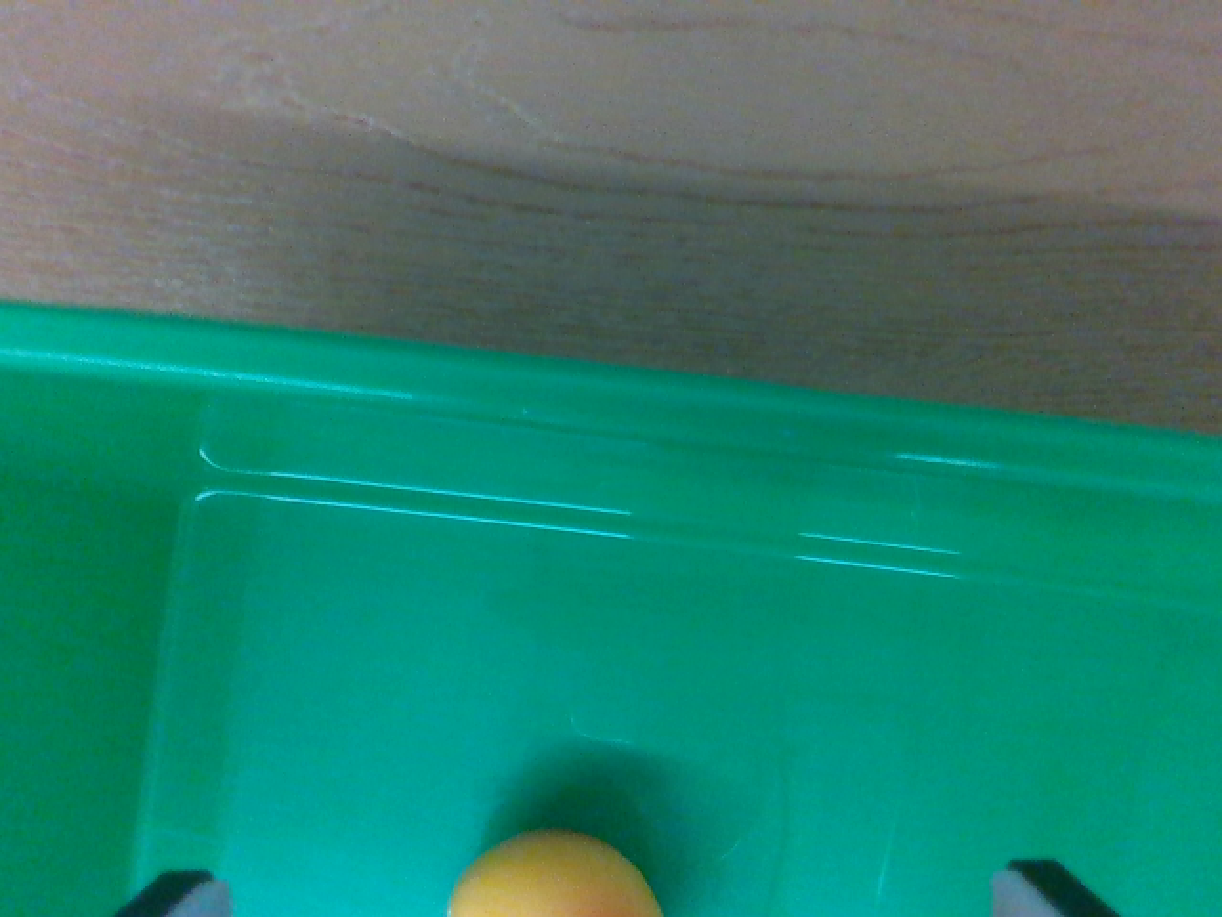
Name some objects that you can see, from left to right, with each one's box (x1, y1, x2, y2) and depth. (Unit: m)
1. green plastic tray: [0, 308, 1222, 917], 0.330 m
2. orange fruit: [449, 831, 661, 917], 0.287 m

